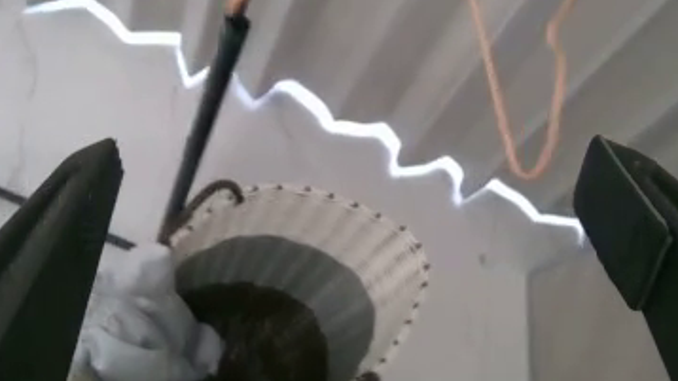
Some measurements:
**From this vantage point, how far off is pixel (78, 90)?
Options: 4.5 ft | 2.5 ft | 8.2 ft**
4.5 ft

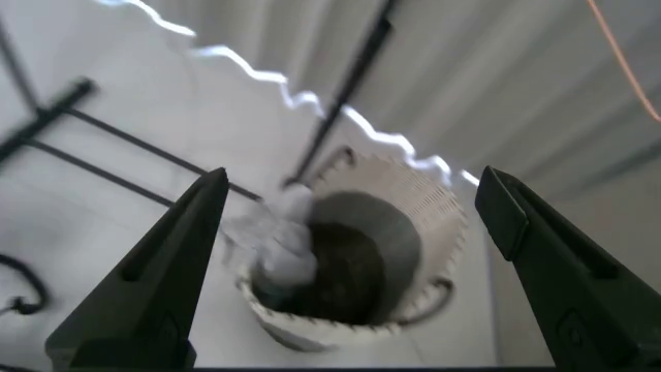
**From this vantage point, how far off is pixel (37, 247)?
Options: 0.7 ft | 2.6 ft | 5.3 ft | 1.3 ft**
2.6 ft

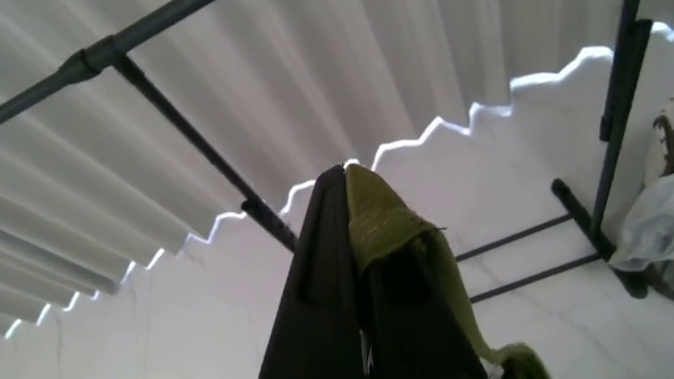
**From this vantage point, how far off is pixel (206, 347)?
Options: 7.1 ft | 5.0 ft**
5.0 ft

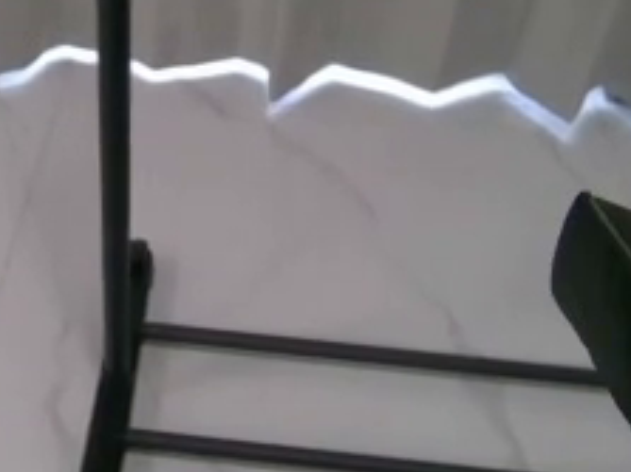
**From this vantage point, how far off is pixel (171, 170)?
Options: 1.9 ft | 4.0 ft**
4.0 ft

